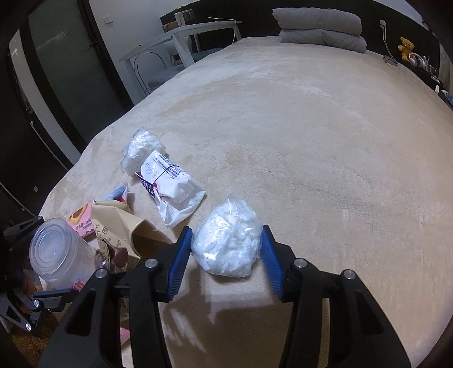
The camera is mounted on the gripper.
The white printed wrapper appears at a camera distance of 15 cm.
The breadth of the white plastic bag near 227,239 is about 4 cm.
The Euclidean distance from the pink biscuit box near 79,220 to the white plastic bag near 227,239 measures 21 cm.
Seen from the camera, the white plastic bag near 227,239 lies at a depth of 10 cm.
